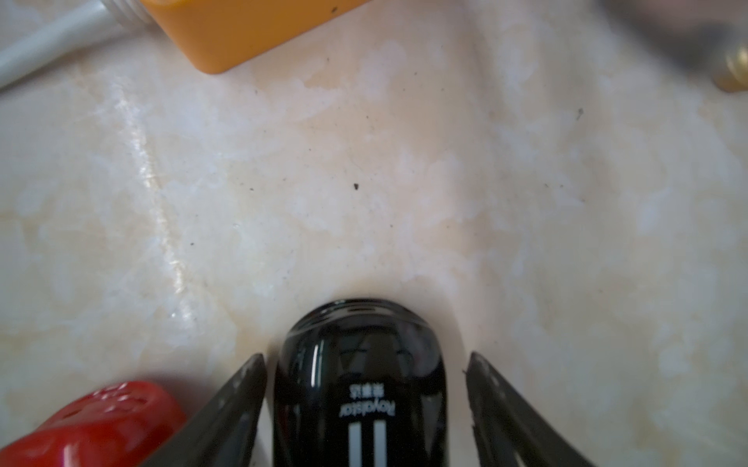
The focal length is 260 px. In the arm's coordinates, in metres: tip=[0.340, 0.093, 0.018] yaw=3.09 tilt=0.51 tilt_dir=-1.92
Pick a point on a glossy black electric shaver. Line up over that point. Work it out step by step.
Glossy black electric shaver: pixel (360, 387)
Where the gripper would land: (366, 372)
Offset right in the picture ≈ -0.005 m
Offset up in the picture ≈ 0.006 m (measured in the arm's xy plane; from this camera angle, the point appears below the landing spot)
Picture right, in the arm's axes = (cos(yaw), sin(yaw)) = (cos(3.09), sin(3.09)) = (-0.999, 0.052)
Picture up, in the arm's axes = (-sin(yaw), cos(yaw)) = (-0.052, -0.999)
Move = offset right * picture right + offset up * picture up = -0.005 * (-0.999, 0.052) + 0.006 * (-0.052, -0.999) = (0.005, -0.006) m
New position = tip + move = (0.340, 0.093) + (0.005, -0.006) = (0.345, 0.087) m
Distance to move = sqrt(0.005^2 + (-0.006)^2) = 0.008 m
Lined up to begin with (within 0.02 m)? 0.008 < 0.02, so yes
